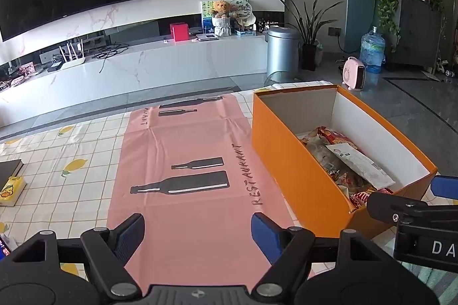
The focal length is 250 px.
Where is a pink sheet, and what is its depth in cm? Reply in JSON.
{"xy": [197, 240], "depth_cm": 34.6}
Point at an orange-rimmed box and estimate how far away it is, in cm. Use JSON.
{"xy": [289, 113], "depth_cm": 48.5}
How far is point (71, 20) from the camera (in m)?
1.531
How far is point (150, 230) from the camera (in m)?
0.364
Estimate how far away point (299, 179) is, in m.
0.334
